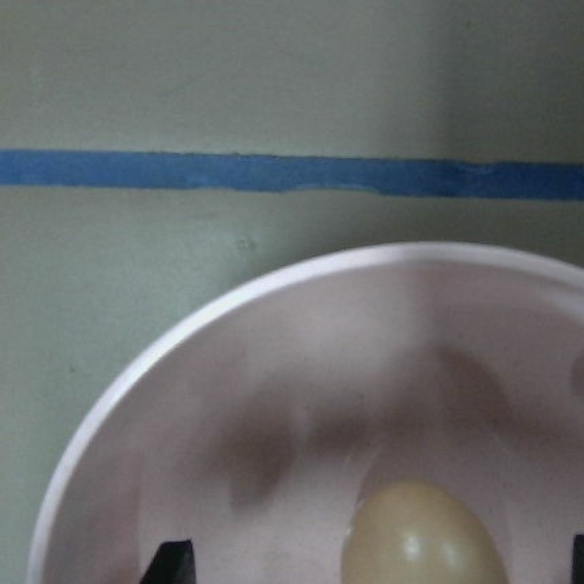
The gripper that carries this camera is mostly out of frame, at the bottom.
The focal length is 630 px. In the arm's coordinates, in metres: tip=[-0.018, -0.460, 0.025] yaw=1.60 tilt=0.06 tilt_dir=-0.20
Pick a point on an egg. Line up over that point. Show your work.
Egg: at (425, 580)
Going straight down, the gripper lands at: (378, 556)
Gap right in the picture ~ 0.012 m
Gap up in the picture ~ -0.004 m
Picture right, in the arm's axes = (cos(yaw), sin(yaw)) = (cos(1.60), sin(1.60)) = (-0.029, 1.000)
Picture up, in the arm's axes = (-sin(yaw), cos(yaw)) = (-1.000, -0.029)
Move = gap right * picture right + gap up * picture up = 0.012 * (-0.029, 1.000) + (-0.004) * (-1.000, -0.029) = (0.004, 0.012) m
Target = tip + move = (-0.018, -0.460) + (0.004, 0.012) = (-0.014, -0.448) m
Distance to move = sqrt(0.004**2 + 0.012**2) = 0.013 m
Lined up before the move (within 0.02 m)? 0.013 < 0.02, so yes
